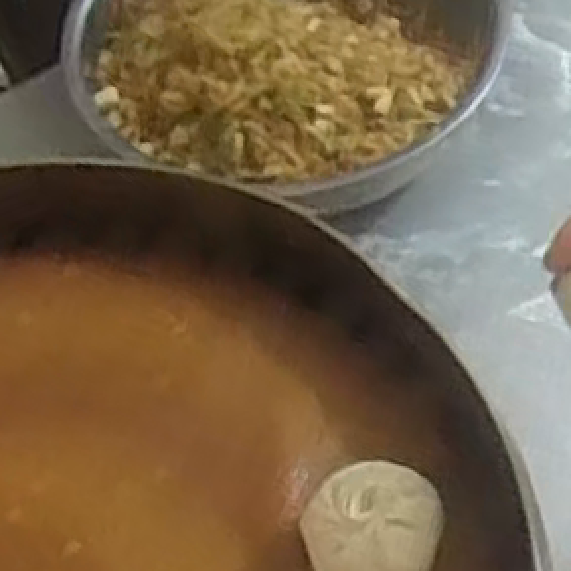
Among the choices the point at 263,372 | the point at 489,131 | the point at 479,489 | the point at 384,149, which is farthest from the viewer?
the point at 489,131

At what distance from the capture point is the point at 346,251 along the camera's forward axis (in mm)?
559

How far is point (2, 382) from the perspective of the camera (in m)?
0.60

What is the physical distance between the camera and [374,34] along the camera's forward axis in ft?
2.32

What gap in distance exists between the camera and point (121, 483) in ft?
1.83

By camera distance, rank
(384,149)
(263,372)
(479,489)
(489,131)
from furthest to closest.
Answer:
(489,131), (384,149), (263,372), (479,489)

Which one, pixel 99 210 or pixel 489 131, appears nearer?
pixel 99 210

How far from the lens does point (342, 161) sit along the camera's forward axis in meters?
0.66

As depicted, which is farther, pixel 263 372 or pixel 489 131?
pixel 489 131

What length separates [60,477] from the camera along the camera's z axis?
22.23 inches

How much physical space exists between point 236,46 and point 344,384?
22.6 centimetres

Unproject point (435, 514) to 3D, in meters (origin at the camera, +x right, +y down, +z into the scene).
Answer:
(0.065, 0.099, 0.496)

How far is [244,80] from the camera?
0.67 m

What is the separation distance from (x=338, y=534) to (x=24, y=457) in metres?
0.17

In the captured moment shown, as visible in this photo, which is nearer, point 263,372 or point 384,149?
point 263,372

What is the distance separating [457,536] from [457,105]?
0.28 meters

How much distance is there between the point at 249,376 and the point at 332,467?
0.07 meters

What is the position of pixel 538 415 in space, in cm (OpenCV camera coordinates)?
(13.8, 7.1, 62.6)

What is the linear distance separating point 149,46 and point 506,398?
29.2 centimetres

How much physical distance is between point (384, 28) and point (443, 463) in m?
0.32

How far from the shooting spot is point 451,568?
19.28 inches

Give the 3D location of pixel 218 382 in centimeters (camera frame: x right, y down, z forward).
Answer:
(-3.3, 4.8, 57.9)

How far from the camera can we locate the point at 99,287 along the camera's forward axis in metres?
0.62
